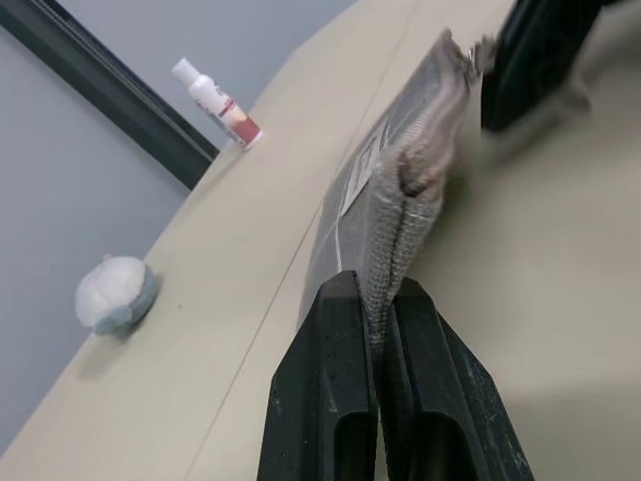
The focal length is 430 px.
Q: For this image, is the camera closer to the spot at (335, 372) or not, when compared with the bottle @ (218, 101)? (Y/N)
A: Y
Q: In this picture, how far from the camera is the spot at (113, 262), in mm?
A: Looks like 445 mm.
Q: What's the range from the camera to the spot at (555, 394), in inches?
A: Roughly 4.6 in.
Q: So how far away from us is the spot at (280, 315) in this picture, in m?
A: 0.253 m, roughly.
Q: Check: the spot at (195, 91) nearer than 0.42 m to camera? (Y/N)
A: N
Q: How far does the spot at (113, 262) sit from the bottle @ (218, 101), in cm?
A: Straight line: 24.8 cm.
